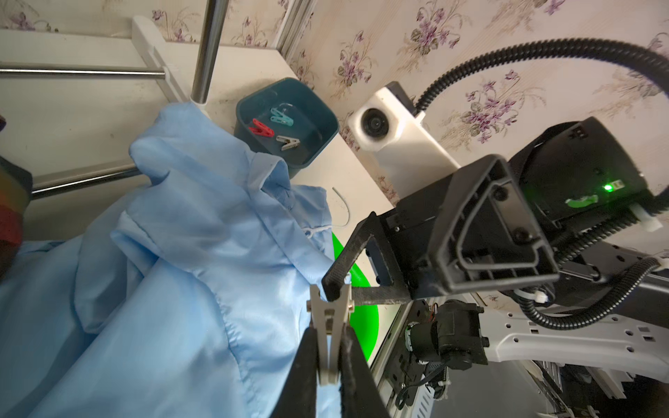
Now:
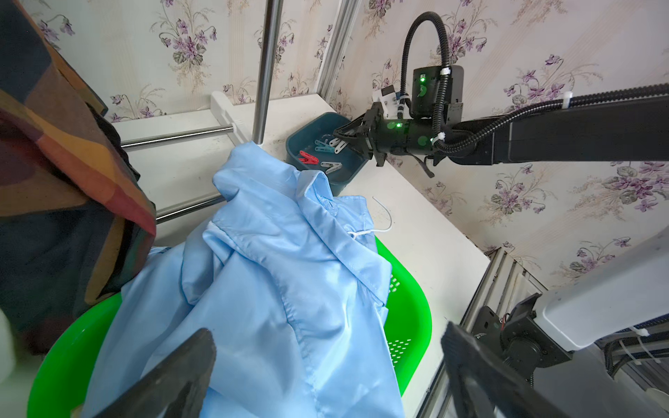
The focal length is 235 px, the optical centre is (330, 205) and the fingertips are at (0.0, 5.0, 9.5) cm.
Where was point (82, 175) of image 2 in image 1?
out of view
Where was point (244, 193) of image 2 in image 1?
[176, 175]
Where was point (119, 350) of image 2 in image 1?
out of view
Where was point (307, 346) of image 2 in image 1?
[253, 384]
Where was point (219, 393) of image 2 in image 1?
out of view
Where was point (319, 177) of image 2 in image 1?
[278, 165]
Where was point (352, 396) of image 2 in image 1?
out of view
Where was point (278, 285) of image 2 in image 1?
[220, 303]
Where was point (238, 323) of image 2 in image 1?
[161, 357]
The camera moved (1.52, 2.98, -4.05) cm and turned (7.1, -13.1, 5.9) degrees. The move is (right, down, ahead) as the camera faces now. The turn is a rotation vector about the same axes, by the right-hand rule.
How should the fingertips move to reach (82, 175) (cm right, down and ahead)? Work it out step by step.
Same point in image 1: out of view, so can't triangulate
Depth ≈ 13.7 cm
Right of the camera = (x - centre x) * depth / focal length = (82 - 330) * 13.7 / 235 = -14.5 cm
Down from the camera = (y - centre y) * depth / focal length = (175 - 205) * 13.7 / 235 = -1.7 cm
From the fingertips = (right, down, depth) - fingertips = (-14.5, -1.7, 13.7) - (0.0, 5.0, 9.5) = (-14.5, -6.7, 4.2) cm
Would closing now pinch that exact spot? no
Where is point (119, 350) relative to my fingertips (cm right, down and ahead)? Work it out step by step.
Same point in image 1: out of view, so can't triangulate
Depth ≈ 18.4 cm
Right of the camera ≈ -16.6 cm
Down from the camera ≈ 10.6 cm
From the fingertips = (right, down, depth) - fingertips = (-16.6, 10.6, 18.4) - (0.0, 5.0, 9.5) = (-16.6, 5.6, 8.9) cm
Would closing now pinch that exact spot? no
